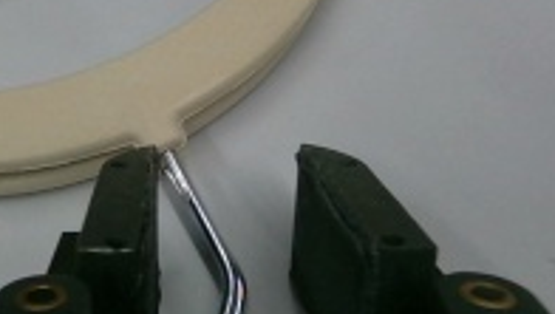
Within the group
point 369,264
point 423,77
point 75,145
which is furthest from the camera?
point 423,77

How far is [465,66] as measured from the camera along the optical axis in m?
0.135

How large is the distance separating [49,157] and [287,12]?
0.190 feet

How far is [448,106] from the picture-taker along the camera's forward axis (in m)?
0.130

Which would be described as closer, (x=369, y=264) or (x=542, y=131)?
(x=369, y=264)

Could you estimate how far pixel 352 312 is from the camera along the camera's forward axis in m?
0.075

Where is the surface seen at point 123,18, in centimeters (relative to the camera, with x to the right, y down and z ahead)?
(-3.6, -3.2, 14.0)

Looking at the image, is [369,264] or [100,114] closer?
[369,264]

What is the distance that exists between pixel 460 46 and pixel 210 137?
5.7 cm

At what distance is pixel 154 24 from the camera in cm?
13.9

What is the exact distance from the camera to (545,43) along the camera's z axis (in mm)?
139

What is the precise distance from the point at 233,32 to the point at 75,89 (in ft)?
0.114

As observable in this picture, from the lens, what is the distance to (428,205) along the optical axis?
0.390 feet

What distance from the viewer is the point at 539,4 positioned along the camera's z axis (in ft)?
0.473

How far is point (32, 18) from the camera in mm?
139

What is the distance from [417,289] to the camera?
0.073 m

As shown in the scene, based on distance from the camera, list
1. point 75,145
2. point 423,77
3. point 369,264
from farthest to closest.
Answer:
point 423,77, point 75,145, point 369,264

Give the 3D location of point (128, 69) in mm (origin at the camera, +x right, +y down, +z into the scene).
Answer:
(-30, -18, 121)

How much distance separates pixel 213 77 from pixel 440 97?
0.151ft

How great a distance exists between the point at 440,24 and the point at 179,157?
6.4 centimetres

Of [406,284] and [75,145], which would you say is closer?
[406,284]

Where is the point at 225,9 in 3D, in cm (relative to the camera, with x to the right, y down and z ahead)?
(-1.1, -3.1, 13.1)

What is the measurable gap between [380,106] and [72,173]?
6.3 cm
